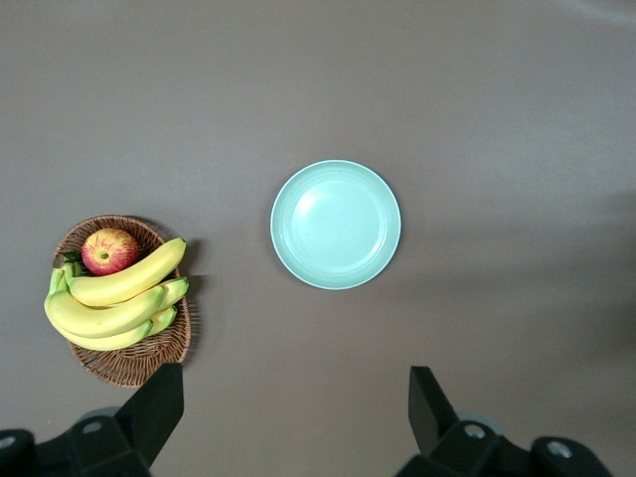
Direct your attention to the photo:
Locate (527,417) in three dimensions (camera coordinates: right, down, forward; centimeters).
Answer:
(34.5, 29.3, 63.8)

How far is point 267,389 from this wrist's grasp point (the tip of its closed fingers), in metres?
0.519

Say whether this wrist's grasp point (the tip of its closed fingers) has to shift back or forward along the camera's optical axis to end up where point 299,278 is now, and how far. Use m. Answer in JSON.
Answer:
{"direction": "forward", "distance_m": 0.458}

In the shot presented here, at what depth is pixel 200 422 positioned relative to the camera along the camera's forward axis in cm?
65.3

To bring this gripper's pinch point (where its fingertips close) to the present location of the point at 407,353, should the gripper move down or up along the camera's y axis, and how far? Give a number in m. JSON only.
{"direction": "down", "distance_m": 0.119}

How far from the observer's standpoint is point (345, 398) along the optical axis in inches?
25.28

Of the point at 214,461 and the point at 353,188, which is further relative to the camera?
the point at 214,461

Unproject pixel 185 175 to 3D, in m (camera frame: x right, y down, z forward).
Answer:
(-0.215, -0.107, 0.609)

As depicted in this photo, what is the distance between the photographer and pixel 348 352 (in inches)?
24.94

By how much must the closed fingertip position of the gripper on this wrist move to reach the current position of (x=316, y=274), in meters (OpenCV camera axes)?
(0.003, -0.012, 0.444)

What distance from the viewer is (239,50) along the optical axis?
0.587 meters

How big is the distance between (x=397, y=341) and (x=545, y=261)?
26.9 cm

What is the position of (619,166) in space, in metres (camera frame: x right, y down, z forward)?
(0.465, -0.119, 0.595)

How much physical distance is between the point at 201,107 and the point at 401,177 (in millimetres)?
331

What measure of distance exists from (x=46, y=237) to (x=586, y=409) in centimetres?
93.6

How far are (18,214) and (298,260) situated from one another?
463 millimetres

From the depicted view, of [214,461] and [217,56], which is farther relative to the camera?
[214,461]

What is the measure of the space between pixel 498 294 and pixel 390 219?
218mm

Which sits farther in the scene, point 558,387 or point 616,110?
point 558,387

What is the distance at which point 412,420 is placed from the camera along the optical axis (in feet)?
0.466

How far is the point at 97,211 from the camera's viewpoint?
617 mm

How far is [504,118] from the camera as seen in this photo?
0.590 meters

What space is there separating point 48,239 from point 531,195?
780 mm

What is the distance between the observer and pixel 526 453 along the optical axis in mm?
102

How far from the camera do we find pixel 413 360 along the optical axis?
632mm
